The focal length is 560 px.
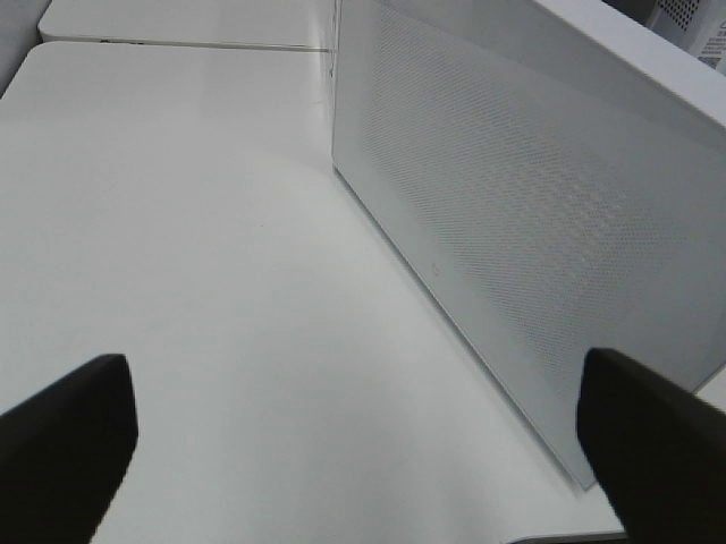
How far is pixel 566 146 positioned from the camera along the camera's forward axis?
0.896 ft

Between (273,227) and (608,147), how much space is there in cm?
30.2

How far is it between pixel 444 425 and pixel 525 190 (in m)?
0.17

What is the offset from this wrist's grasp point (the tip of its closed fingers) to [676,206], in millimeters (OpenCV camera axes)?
(129, -48, 110)

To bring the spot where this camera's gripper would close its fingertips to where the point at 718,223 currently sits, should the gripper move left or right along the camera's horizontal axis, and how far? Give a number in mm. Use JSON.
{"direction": "right", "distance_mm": 138}

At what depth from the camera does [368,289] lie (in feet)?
1.48

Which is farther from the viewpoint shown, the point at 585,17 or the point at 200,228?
the point at 200,228

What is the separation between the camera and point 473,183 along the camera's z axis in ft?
1.14

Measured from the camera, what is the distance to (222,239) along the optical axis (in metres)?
0.47

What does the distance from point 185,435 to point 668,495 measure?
323 mm

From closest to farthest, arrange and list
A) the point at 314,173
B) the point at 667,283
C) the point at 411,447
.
the point at 667,283
the point at 411,447
the point at 314,173

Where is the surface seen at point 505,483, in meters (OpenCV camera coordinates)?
(0.091, 0.149, 0.357)

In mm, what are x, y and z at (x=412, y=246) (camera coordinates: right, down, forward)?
(42, -1, 453)

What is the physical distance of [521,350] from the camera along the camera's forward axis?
365 millimetres

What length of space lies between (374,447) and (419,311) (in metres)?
0.12

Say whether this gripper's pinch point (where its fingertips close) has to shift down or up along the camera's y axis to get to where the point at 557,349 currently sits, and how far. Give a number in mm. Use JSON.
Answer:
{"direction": "down", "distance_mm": 28}

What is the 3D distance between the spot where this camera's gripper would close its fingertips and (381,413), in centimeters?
27.3

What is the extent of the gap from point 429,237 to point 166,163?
10.65 inches

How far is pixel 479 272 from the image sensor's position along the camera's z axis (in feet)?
1.23

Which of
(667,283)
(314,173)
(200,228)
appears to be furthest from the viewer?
(314,173)

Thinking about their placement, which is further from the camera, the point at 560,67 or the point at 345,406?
the point at 345,406

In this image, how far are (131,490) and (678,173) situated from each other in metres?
0.34

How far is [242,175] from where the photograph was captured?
530 millimetres

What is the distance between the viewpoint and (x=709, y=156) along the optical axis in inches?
8.37

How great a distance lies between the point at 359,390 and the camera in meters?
0.39

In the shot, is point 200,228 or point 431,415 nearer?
point 431,415

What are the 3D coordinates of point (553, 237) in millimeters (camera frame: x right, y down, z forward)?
(103, -5, 301)
